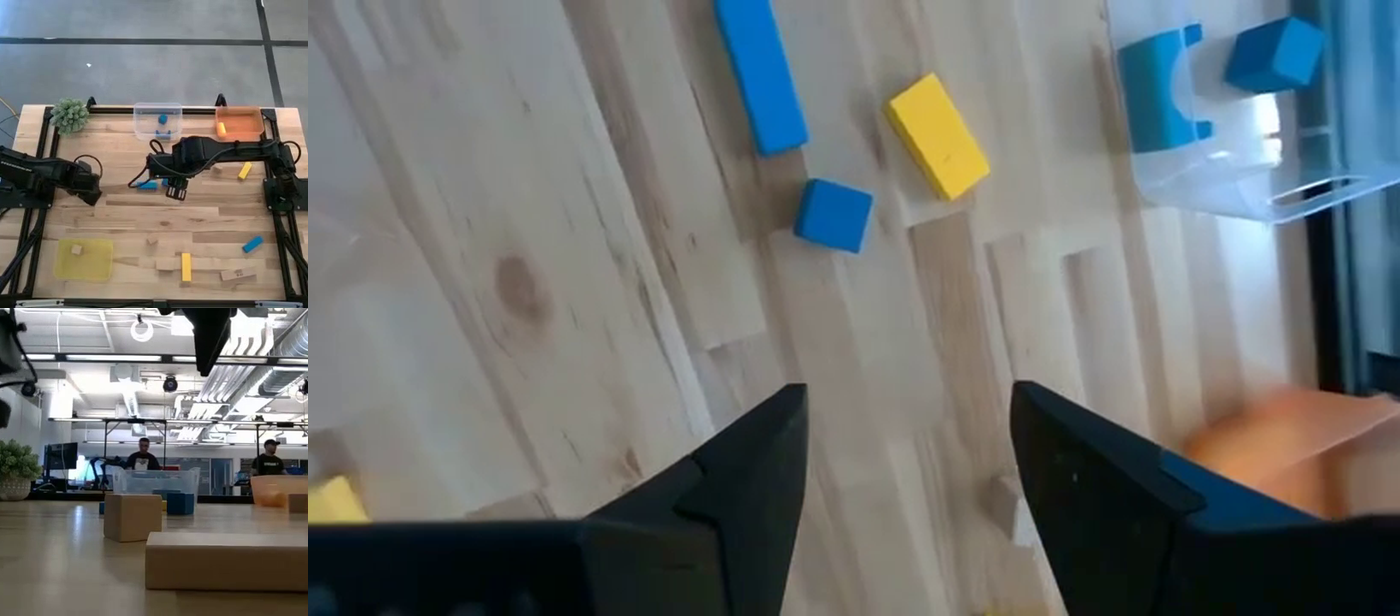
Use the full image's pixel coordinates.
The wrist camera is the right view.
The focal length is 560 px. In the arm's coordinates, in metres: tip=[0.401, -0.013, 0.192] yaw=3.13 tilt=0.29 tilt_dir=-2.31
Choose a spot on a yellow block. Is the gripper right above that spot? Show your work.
Yellow block: at (939, 140)
Going straight down, the gripper lands at: (812, 293)
Offset right in the image ≈ 0.065 m
Offset up in the image ≈ 0.082 m
Image right, in the arm's axes = (cos(yaw), sin(yaw)) = (cos(3.13), sin(3.13)) = (-1.000, 0.012)
Image up, in the arm's axes = (-sin(yaw), cos(yaw)) = (-0.012, -1.000)
Move = offset right × image right + offset up × image up = 0.065 × (-1.000, 0.012) + 0.082 × (-0.012, -1.000) = (-0.066, -0.081) m
Goal = tip + move = (0.401, -0.013) + (-0.066, -0.081) = (0.335, -0.094) m
Length of the move = √((-0.066)² + (-0.081)²) = 0.104 m
Lined up (within 0.02 m)? 0.104 ≥ 0.02, so no
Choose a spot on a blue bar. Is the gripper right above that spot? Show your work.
Blue bar: at (761, 77)
Going straight down, the gripper lands at: (812, 293)
Offset right in the image ≈ -0.025 m
Offset up in the image ≈ 0.107 m
Image right, in the arm's axes = (cos(yaw), sin(yaw)) = (cos(3.13), sin(3.13)) = (-1.000, 0.012)
Image up, in the arm's axes = (-sin(yaw), cos(yaw)) = (-0.012, -1.000)
Move = offset right × image right + offset up × image up = -0.025 × (-1.000, 0.012) + 0.107 × (-0.012, -1.000) = (0.024, -0.107) m
Goal = tip + move = (0.401, -0.013) + (0.024, -0.107) = (0.425, -0.120) m
Length of the move = √(0.024² + (-0.107)²) = 0.110 m
Lined up (within 0.02 m)? 0.110 ≥ 0.02, so no
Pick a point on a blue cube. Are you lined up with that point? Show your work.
Blue cube: at (833, 216)
Going straight down, the gripper lands at: (812, 293)
Offset right in the image ≈ 0.008 m
Offset up in the image ≈ 0.041 m
Image right, in the arm's axes = (cos(yaw), sin(yaw)) = (cos(3.13), sin(3.13)) = (-1.000, 0.012)
Image up, in the arm's axes = (-sin(yaw), cos(yaw)) = (-0.012, -1.000)
Move = offset right × image right + offset up × image up = 0.008 × (-1.000, 0.012) + 0.041 × (-0.012, -1.000) = (-0.008, -0.041) m
Goal = tip + move = (0.401, -0.013) + (-0.008, -0.041) = (0.393, -0.054) m
Length of the move = √((-0.008)² + (-0.041)²) = 0.042 m
Lined up (within 0.02 m)? 0.042 ≥ 0.02, so no
